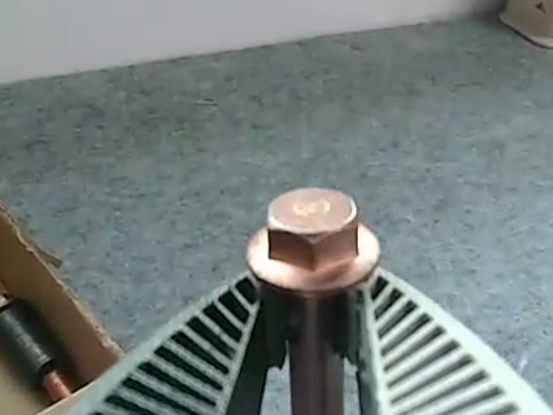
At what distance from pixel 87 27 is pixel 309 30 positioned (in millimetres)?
180

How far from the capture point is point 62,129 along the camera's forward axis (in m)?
0.433

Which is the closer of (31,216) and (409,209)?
(31,216)

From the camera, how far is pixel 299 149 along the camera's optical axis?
44.7 centimetres

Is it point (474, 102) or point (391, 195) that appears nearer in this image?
point (391, 195)

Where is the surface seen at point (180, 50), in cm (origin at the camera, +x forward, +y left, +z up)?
(51.6, 7.1, 11.6)

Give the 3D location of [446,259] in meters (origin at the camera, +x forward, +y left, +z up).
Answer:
(0.385, -0.095, -0.029)

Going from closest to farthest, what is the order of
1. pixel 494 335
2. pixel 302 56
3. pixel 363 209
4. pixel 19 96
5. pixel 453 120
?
pixel 494 335 < pixel 363 209 < pixel 19 96 < pixel 453 120 < pixel 302 56

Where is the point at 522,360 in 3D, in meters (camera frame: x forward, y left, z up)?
(0.337, -0.120, -0.074)

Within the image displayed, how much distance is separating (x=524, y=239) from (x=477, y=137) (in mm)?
104

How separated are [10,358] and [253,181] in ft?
0.557

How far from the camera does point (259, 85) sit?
0.500m

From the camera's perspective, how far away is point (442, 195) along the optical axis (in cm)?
42.7

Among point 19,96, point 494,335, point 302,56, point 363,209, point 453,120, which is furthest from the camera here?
point 302,56

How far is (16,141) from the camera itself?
418mm

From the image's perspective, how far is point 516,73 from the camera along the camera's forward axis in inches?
22.33

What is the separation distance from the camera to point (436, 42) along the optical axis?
0.590 m

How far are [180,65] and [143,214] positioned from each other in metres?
0.161

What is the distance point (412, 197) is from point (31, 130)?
9.18 inches

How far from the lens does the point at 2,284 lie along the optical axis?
33.3 cm

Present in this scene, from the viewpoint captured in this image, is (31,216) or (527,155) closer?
(31,216)

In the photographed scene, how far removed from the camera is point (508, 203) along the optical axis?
0.430 metres

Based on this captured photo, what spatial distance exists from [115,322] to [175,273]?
0.041m
